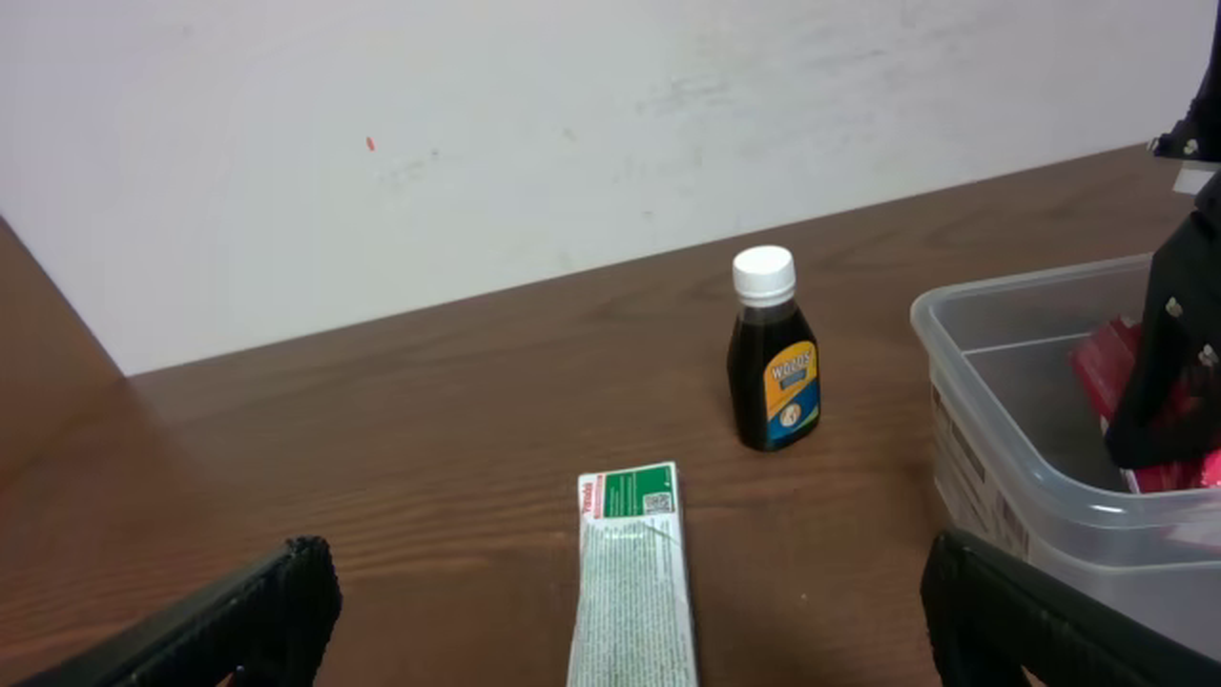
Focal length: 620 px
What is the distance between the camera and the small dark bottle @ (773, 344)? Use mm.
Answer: 315mm
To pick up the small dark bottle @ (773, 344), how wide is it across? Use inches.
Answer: 1.7in
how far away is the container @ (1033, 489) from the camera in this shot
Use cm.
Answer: 17.7cm
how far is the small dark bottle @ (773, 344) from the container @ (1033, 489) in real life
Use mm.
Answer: 150mm
